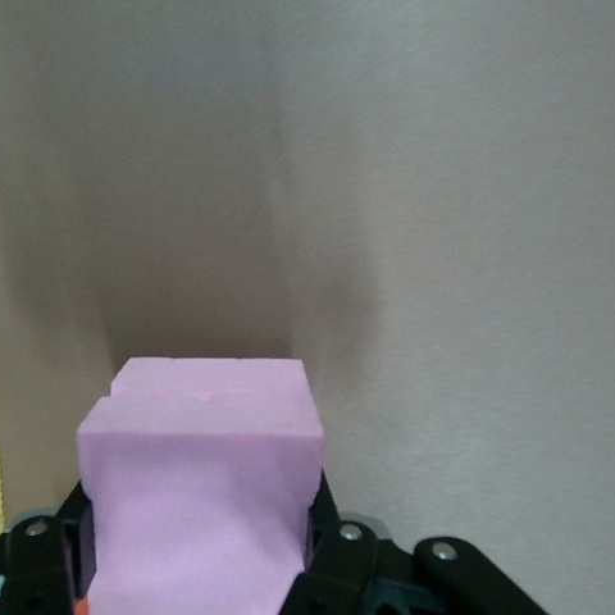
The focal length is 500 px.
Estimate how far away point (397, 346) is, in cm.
18.4
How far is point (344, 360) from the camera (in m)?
0.189
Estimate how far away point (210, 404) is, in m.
0.136
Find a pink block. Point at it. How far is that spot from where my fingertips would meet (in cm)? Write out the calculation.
Where the fingertips would meet: at (207, 500), depth ≈ 16.4 cm
Pink block: at (201, 451), depth ≈ 12.1 cm
Ahead = object depth - fingertip depth = 12.1 - 16.4 = -4.3 cm
Right of the fingertips ≈ 0.1 cm
Down from the fingertips ≈ -2.8 cm
Straight-line distance = √(ahead² + right² + down²) = √((-4.3)² + 0.1² + (-2.8)²) = 5.1 cm
